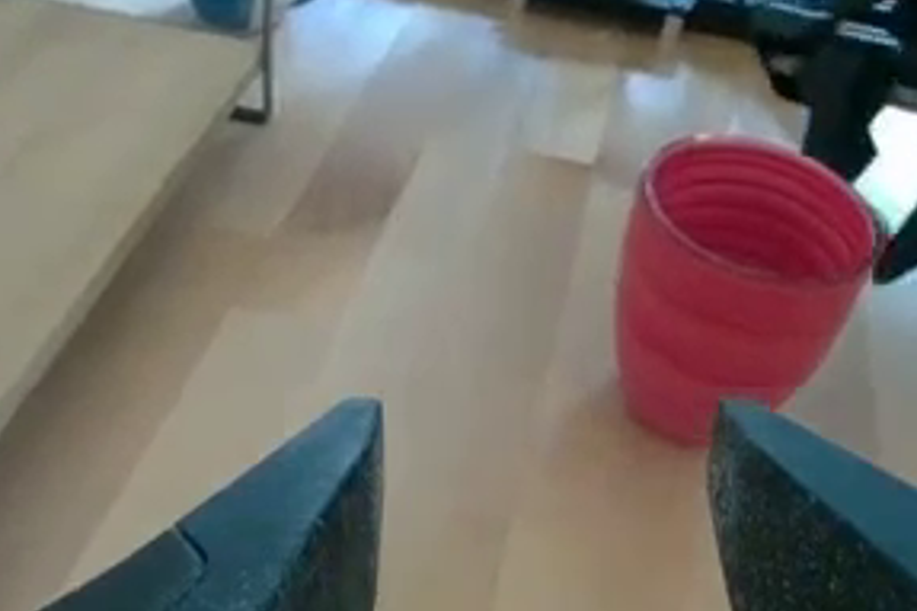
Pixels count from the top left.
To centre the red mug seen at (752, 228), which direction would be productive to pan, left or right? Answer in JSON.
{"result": "right"}
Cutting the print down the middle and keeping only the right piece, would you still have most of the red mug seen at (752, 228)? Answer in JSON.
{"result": "yes"}
